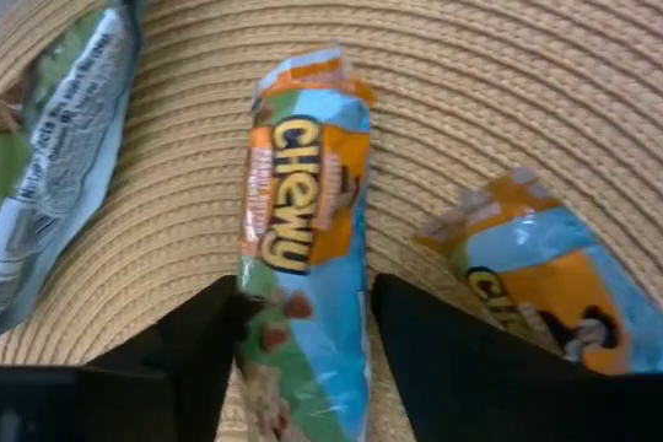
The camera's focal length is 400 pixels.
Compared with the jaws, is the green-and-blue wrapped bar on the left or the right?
Left
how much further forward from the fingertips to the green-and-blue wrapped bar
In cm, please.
2.0 centimetres
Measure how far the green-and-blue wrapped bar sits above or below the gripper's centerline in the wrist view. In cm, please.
Up by 3.0 centimetres
